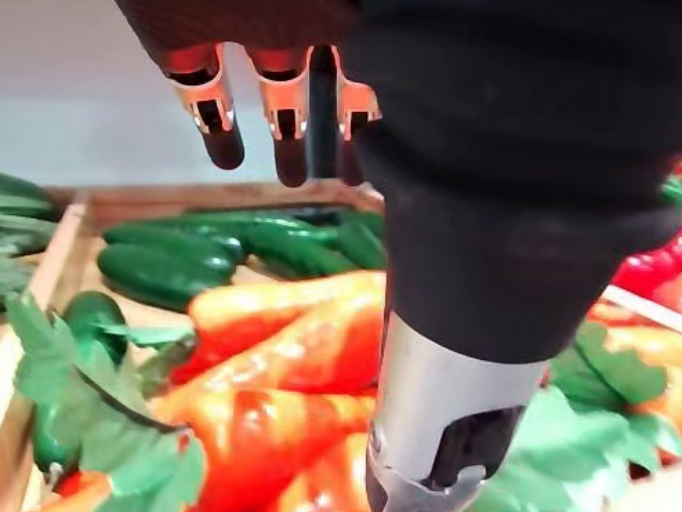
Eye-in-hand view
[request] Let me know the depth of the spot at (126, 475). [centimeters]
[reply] Approx. 14 cm
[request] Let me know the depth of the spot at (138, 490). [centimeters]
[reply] Approx. 13 cm
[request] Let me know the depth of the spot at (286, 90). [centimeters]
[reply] Approx. 15 cm
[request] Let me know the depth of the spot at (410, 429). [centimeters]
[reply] Approx. 8 cm
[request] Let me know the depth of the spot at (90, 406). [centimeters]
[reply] Approx. 15 cm
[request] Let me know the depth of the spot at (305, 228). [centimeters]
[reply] Approx. 43 cm
